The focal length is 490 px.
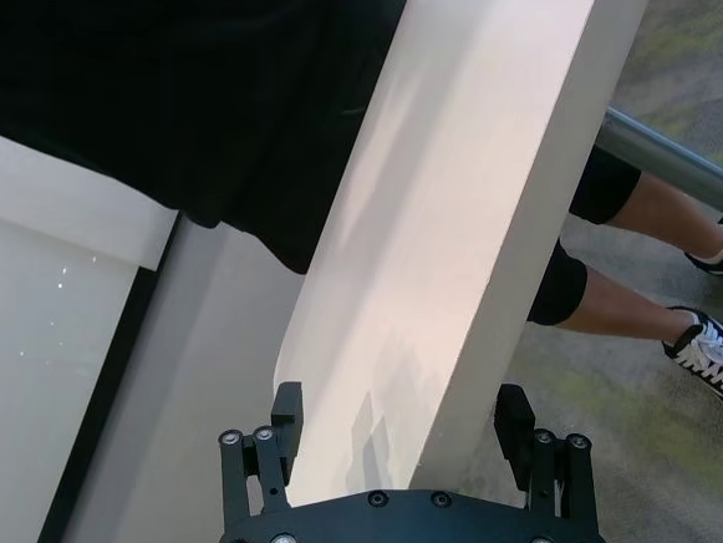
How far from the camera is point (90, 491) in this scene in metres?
1.281

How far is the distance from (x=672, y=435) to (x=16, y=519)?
153.3 centimetres

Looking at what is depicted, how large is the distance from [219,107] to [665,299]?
0.962m

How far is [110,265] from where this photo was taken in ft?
4.030

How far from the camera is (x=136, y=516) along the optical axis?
4.336 ft

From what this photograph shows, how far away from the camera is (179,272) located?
50.16 inches

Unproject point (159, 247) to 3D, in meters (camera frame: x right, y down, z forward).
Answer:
(-0.512, -0.062, 1.245)

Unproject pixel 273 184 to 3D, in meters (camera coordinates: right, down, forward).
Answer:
(-0.098, -0.096, 0.547)

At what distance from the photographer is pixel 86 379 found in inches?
48.98

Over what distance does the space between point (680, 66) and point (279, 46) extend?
116.5cm

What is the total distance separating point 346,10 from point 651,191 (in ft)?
1.788

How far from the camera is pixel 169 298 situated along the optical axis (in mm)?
1276

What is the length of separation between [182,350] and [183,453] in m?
0.291

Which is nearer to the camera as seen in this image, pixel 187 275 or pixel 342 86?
pixel 342 86

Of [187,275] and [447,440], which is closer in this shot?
[447,440]

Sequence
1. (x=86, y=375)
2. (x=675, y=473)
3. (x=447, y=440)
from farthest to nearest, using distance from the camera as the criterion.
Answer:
(x=86, y=375) → (x=675, y=473) → (x=447, y=440)

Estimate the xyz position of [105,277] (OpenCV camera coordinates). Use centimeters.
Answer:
(-64.3, 1.4, 122.8)

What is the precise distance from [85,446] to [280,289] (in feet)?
2.098

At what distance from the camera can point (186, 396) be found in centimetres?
131.6

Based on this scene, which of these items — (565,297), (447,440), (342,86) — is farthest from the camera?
(565,297)

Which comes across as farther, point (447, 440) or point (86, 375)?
point (86, 375)

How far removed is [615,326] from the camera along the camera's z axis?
780 millimetres

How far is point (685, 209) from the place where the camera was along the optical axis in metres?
0.788
